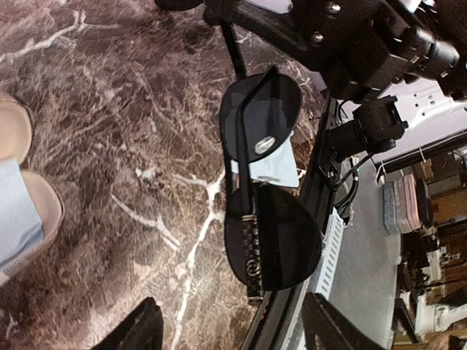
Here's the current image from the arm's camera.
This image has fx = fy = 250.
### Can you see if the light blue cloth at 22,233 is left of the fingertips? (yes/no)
yes

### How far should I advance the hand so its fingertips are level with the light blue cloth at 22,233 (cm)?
The light blue cloth at 22,233 is 2.5cm ahead.

